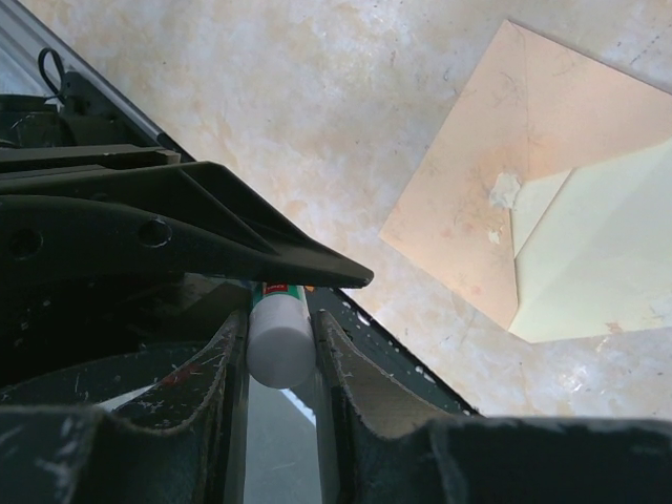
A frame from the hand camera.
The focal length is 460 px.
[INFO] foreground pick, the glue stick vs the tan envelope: the glue stick
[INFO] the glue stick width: 0.017 m
